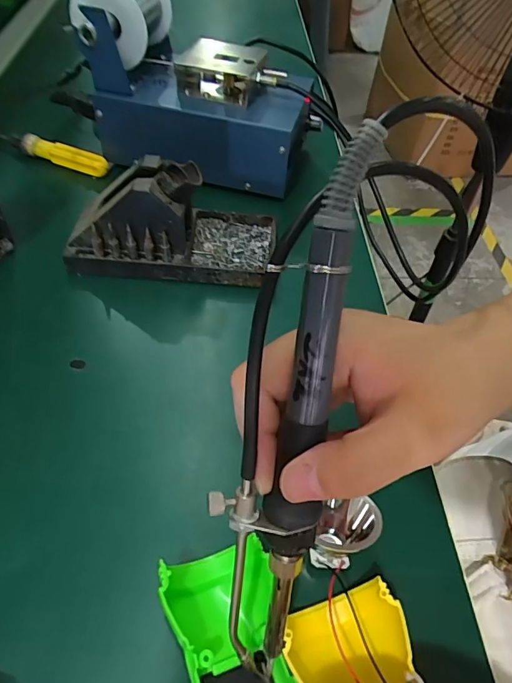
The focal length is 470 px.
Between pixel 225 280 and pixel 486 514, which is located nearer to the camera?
pixel 486 514

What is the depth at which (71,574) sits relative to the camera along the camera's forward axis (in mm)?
231

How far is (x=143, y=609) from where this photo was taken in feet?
0.742

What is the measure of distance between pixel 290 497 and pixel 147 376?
0.176m

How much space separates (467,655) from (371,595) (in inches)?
2.22

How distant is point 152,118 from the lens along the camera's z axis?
415mm

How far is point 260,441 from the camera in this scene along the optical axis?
169 millimetres

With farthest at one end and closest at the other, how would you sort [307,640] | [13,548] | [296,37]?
[296,37]
[13,548]
[307,640]

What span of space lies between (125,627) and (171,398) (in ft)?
0.412

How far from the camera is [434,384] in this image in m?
0.168

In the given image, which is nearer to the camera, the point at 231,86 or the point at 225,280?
the point at 225,280

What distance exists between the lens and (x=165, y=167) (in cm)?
33.9

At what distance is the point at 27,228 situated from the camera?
1.336 ft

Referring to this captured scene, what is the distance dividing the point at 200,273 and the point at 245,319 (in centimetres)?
5.2

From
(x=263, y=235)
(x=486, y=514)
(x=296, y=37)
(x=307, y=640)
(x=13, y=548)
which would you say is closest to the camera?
(x=307, y=640)

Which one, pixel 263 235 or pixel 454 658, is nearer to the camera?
pixel 454 658

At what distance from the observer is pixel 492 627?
0.763 ft

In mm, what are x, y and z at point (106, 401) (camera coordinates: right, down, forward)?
(-93, 37, 291)

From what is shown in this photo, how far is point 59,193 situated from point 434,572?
42.2 centimetres

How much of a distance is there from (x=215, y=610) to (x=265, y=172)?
0.345 meters

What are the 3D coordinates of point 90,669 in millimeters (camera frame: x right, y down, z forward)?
(-73, 146, 209)

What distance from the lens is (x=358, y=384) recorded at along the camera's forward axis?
0.167 meters

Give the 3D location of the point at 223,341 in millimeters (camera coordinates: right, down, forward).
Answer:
(-23, 0, 329)
